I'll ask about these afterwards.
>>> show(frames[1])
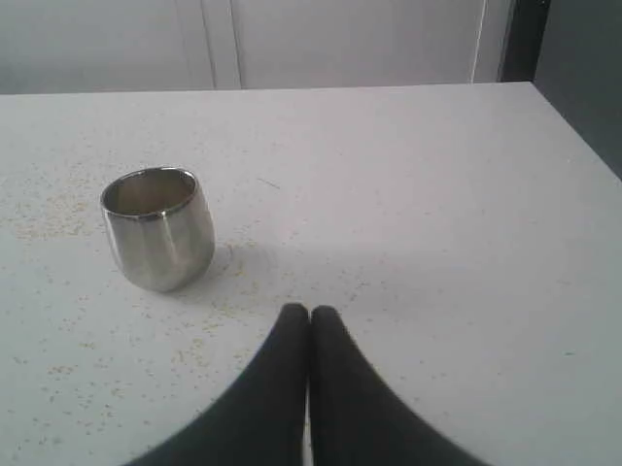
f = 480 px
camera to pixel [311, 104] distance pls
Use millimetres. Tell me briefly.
652 millimeters, roughly.
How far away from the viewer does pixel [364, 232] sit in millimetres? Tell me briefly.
I'd say 410 millimeters.
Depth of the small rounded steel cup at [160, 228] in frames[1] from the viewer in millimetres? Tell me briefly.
About 325 millimeters from the camera.
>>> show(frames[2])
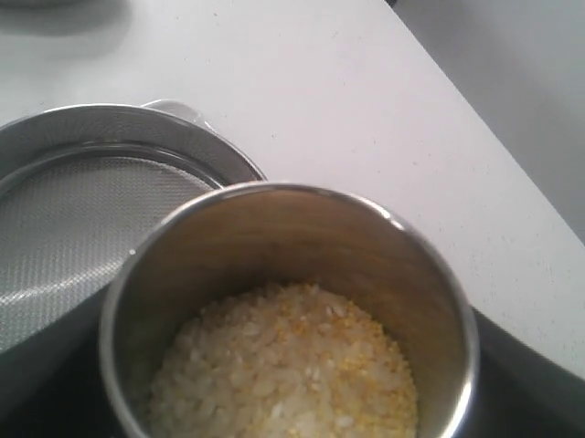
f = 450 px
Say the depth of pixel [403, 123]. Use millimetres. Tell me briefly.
Roughly 518 millimeters from the viewpoint.
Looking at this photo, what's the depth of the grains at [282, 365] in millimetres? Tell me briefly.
I'd estimate 110 millimeters.
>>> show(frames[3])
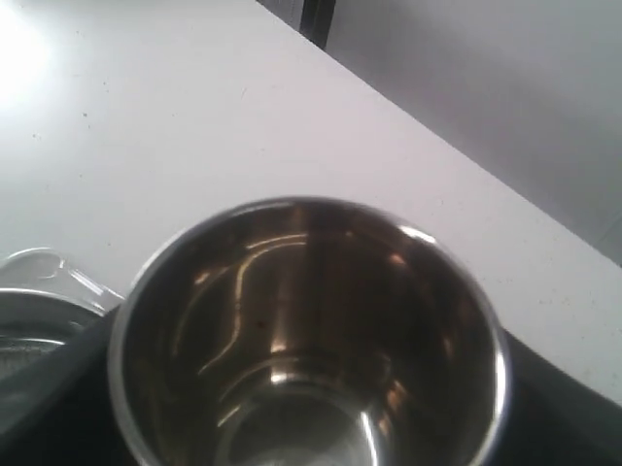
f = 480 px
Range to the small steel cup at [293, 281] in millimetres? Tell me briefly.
The depth is 123 millimeters.
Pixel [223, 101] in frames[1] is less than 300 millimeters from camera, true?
no
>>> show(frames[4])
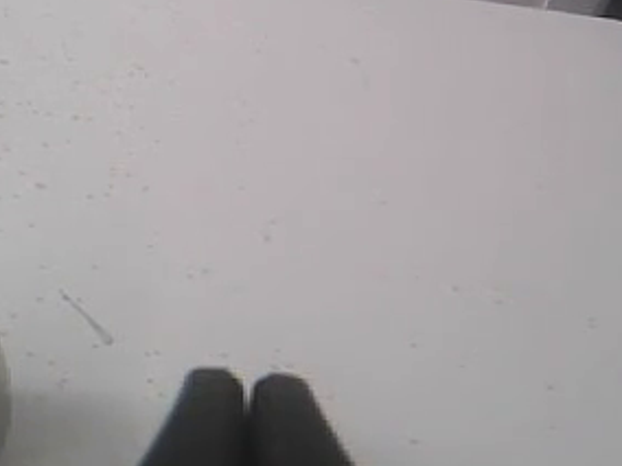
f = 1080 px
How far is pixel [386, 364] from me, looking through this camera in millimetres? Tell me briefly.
482 millimeters, roughly.
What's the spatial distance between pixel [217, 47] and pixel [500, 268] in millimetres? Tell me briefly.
Close to 200 millimeters.
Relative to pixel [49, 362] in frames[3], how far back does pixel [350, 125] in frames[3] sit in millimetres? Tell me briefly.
Pixel [350, 125] in frames[3] is 419 millimeters farther back.
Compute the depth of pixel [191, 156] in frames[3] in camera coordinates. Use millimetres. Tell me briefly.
About 426 millimeters.
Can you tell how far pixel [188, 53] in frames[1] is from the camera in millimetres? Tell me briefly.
Close to 1037 millimeters.
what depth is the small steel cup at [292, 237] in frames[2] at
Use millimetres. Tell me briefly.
Depth: 120 millimeters.
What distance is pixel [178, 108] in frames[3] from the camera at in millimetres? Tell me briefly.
Depth: 468 millimeters.
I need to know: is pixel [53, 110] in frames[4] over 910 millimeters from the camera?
no
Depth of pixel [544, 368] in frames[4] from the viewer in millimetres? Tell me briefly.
Close to 493 millimeters.
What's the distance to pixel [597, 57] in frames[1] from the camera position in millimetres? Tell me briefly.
That's 900 millimeters.
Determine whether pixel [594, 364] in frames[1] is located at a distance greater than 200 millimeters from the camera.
yes
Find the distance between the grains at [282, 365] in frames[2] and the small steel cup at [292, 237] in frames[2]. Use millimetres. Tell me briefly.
roughly 32 millimeters
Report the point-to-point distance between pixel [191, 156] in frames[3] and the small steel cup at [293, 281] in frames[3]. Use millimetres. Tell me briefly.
Around 327 millimeters, point to point.
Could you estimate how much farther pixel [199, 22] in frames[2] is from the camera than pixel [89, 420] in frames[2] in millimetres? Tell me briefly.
Around 415 millimeters deeper.
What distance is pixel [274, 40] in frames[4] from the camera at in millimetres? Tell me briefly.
Pixel [274, 40] in frames[4] sits about 606 millimeters away.
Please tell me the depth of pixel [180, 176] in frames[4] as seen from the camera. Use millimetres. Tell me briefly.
It's about 533 millimeters away.
